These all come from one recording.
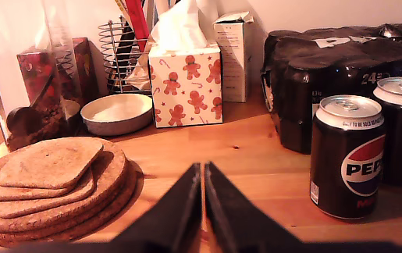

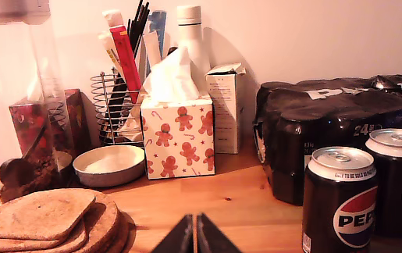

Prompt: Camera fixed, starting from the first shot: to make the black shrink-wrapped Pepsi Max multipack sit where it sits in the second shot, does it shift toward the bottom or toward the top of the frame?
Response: Toward the bottom

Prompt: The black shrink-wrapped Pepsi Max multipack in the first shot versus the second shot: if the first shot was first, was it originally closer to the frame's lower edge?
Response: No

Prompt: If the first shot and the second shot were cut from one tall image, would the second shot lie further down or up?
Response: Up

